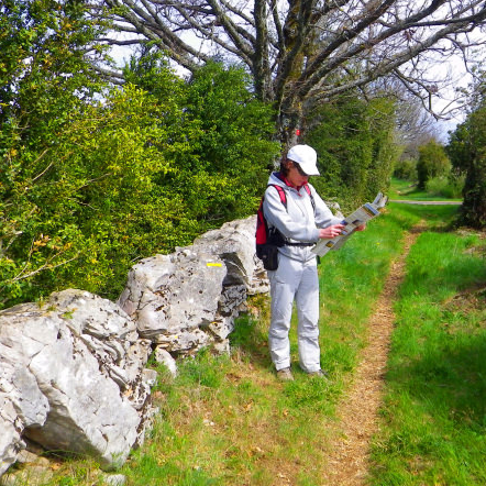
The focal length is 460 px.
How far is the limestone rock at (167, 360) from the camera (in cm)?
510.9
